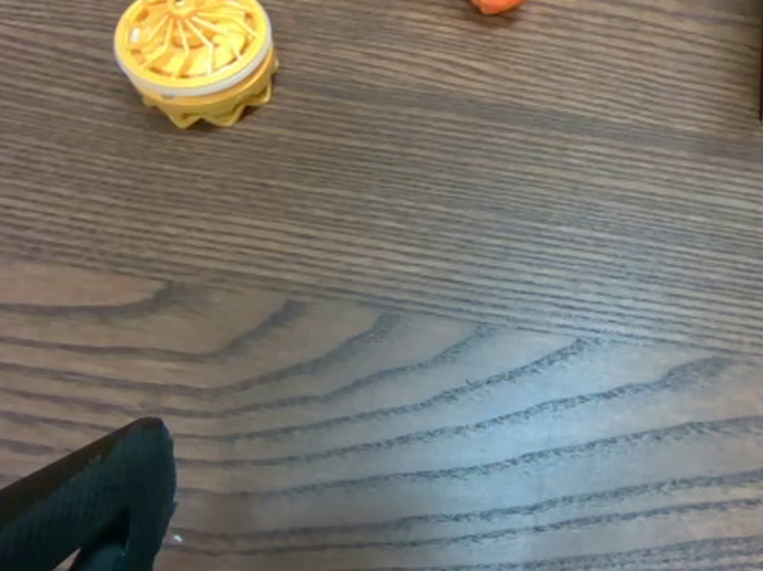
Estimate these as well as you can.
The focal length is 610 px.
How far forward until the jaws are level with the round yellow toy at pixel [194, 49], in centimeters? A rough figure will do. 14
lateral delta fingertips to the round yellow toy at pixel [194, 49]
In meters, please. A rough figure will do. 0.09 to the left
